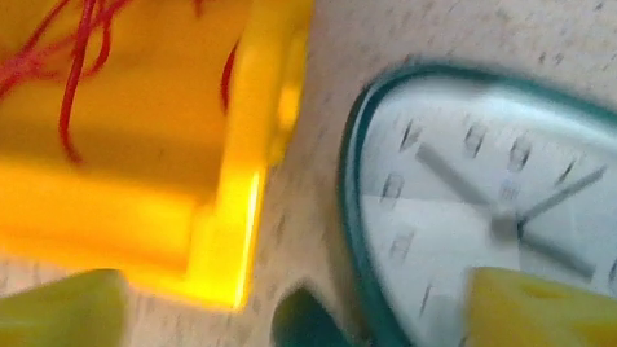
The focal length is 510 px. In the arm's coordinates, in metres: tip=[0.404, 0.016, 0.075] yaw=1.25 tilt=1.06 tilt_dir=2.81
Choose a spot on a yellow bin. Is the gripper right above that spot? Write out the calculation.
Yellow bin: pixel (39, 205)
Going straight down, the gripper lands at: (293, 320)
Gap right in the image ~ -0.061 m
Gap up in the image ~ 0.026 m
Image right, in the arm's axes = (cos(yaw), sin(yaw)) = (cos(1.25), sin(1.25)) = (0.315, 0.949)
Image up, in the arm's axes = (-sin(yaw), cos(yaw)) = (-0.949, 0.315)
Move = gap right * image right + gap up * image up = -0.061 * (0.315, 0.949) + 0.026 * (-0.949, 0.315) = (-0.044, -0.050) m
Goal = tip + move = (0.404, 0.016) + (-0.044, -0.050) = (0.360, -0.034) m
Distance to move = sqrt((-0.044)**2 + (-0.050)**2) = 0.067 m
Lined up (within 0.02 m)? 0.067 >= 0.02, so no
